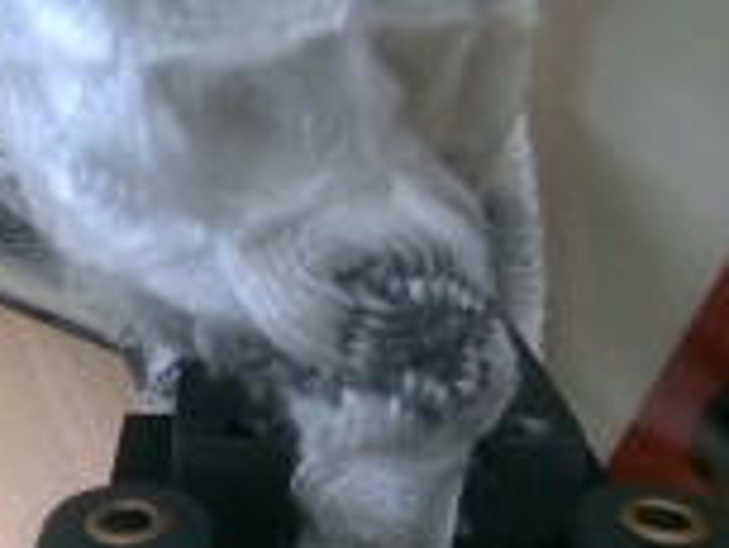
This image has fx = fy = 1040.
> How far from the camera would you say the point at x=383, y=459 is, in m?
approx. 0.077 m
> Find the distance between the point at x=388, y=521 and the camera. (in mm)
approx. 77 mm
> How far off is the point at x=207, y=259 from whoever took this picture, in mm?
approx. 75 mm
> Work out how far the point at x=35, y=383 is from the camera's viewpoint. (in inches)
approx. 6.9 in
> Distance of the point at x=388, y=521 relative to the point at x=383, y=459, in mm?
approx. 5 mm
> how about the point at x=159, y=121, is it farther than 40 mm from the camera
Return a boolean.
true
